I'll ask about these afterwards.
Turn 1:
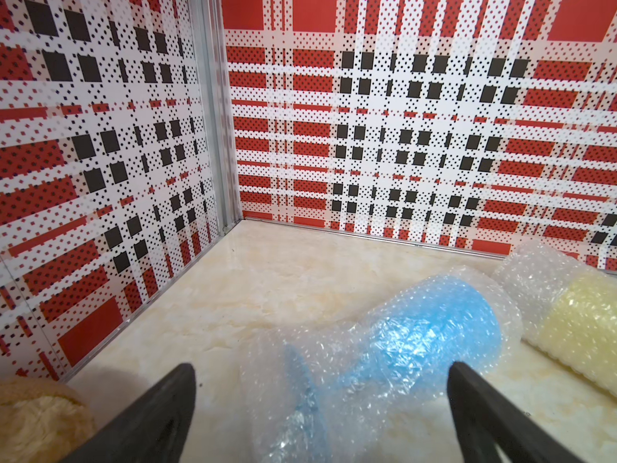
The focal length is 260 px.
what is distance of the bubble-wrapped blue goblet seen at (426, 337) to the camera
Approx. 199 millimeters.
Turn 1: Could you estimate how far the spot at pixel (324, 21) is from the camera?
Approx. 391 millimeters.
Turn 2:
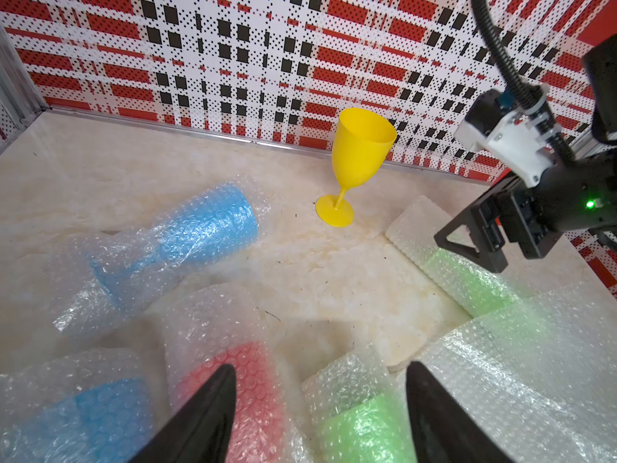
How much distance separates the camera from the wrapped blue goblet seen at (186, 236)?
Approx. 303 millimeters.
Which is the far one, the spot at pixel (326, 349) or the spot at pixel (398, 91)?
The spot at pixel (398, 91).
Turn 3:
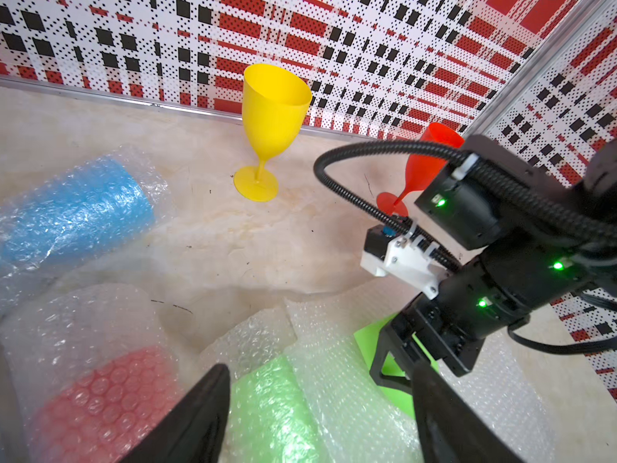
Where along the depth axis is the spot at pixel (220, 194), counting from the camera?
Approx. 411 millimeters.
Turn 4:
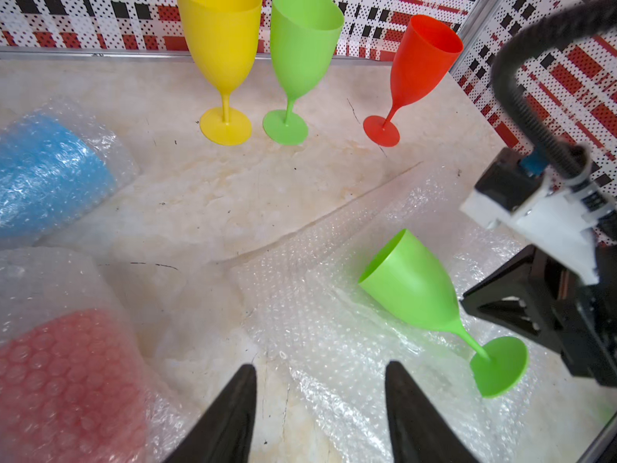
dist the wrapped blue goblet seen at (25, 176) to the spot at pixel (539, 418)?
Approx. 595 millimeters.
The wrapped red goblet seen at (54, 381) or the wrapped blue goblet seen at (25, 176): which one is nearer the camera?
The wrapped red goblet.
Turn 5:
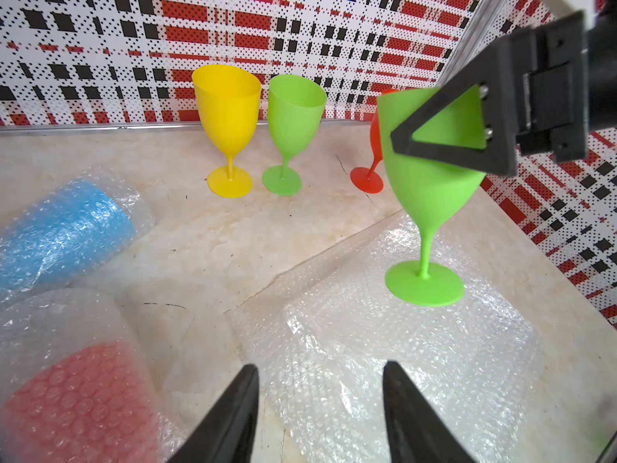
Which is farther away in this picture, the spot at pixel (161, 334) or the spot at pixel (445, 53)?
The spot at pixel (445, 53).
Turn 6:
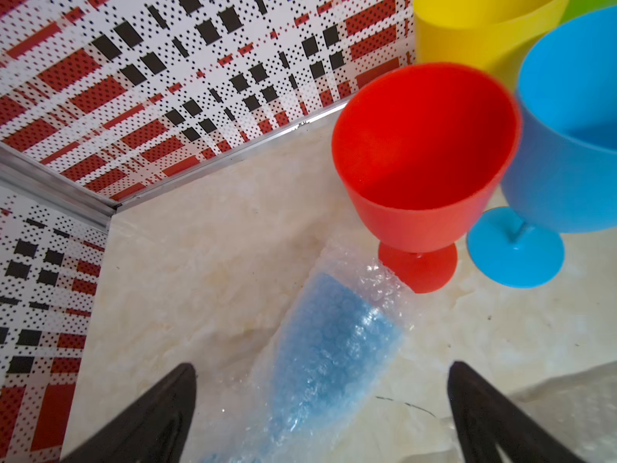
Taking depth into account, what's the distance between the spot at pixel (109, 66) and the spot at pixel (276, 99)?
Approx. 209 millimeters.
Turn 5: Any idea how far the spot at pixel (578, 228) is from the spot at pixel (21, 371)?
Approx. 887 millimeters.
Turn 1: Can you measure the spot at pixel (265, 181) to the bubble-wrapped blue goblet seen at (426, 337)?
Approx. 416 millimeters.
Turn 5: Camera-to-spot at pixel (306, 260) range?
Approx. 408 millimeters.
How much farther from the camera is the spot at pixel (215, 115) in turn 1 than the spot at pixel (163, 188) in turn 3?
162 millimeters.
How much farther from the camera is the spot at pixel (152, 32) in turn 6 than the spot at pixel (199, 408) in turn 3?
231 millimeters.
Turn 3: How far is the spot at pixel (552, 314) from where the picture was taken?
Approx. 531 millimeters.
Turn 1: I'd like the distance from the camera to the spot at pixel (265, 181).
Approx. 533 millimeters.
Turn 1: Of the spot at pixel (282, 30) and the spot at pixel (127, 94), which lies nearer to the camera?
The spot at pixel (127, 94).
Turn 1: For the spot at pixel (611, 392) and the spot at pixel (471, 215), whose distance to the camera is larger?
The spot at pixel (471, 215).
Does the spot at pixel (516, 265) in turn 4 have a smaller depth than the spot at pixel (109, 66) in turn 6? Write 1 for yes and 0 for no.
1
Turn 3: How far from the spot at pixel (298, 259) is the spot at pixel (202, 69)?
Approx. 382 millimeters.
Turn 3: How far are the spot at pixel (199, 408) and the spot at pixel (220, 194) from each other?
Approx. 367 millimeters.
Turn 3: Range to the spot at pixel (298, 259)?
Approx. 394 millimeters.
